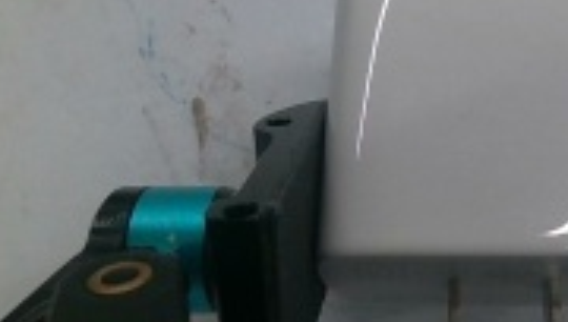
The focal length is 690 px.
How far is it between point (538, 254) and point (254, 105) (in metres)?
0.074

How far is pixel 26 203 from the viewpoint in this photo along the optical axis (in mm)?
131

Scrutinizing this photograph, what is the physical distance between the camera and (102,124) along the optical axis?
13.6 cm

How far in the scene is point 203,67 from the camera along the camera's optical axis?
0.138m

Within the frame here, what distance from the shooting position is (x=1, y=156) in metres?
0.137

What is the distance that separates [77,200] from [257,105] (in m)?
0.035

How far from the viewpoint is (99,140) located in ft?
0.442

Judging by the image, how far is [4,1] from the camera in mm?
153

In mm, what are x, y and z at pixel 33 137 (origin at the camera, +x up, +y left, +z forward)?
(4, 44, 137)

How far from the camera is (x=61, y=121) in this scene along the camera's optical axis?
0.138 metres

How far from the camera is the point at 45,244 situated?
12.7 cm

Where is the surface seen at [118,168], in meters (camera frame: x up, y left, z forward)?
(-0.001, 0.028, 0.132)

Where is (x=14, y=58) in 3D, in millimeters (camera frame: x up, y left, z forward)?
(20, 51, 146)

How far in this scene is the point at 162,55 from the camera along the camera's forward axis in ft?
0.463

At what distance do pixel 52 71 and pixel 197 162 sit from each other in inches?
1.42
